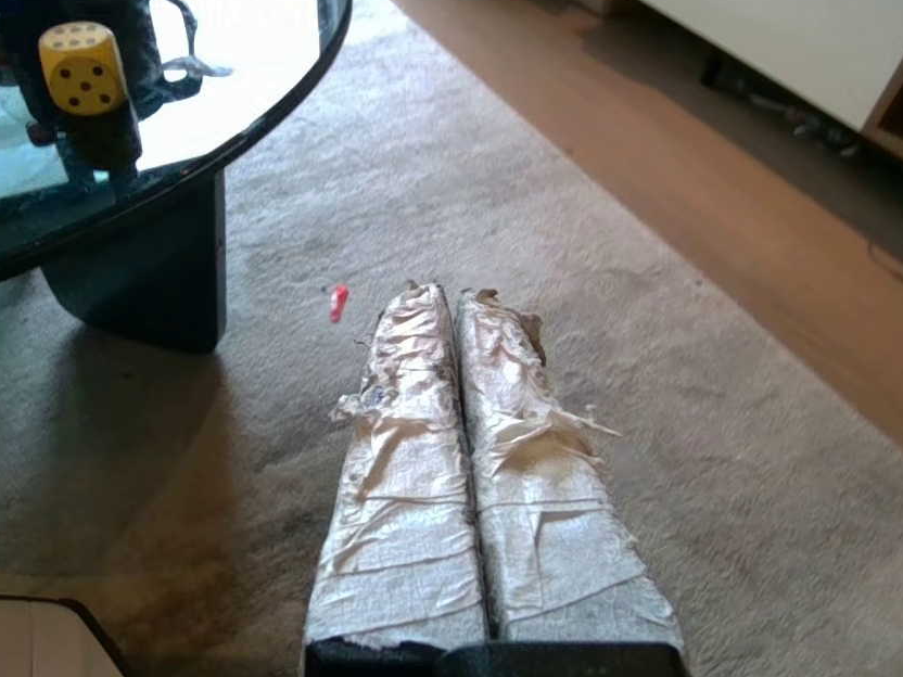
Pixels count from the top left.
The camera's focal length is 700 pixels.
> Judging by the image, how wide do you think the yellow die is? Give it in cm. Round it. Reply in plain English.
Around 5 cm, I'd say.
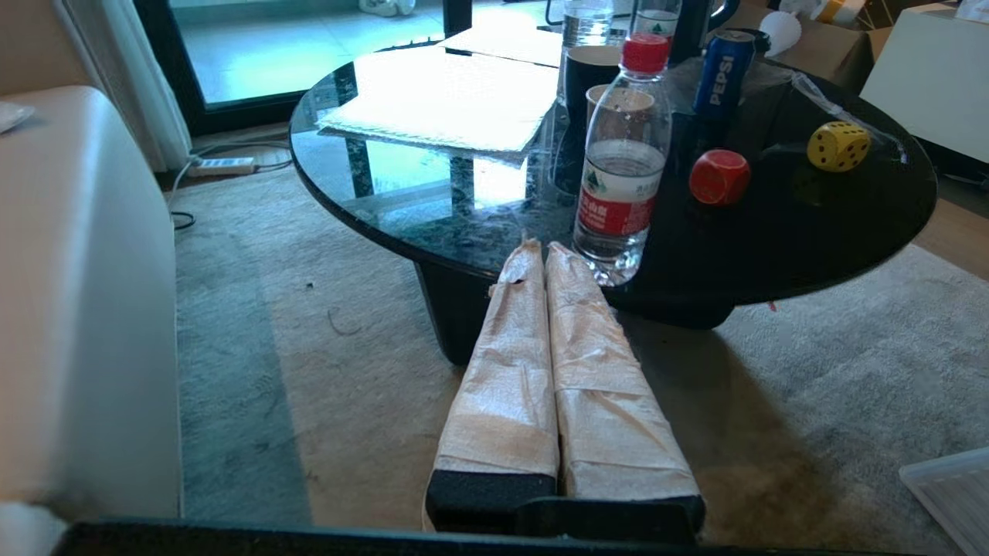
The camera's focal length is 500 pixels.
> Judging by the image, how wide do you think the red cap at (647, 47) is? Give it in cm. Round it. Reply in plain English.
Around 3 cm, I'd say.
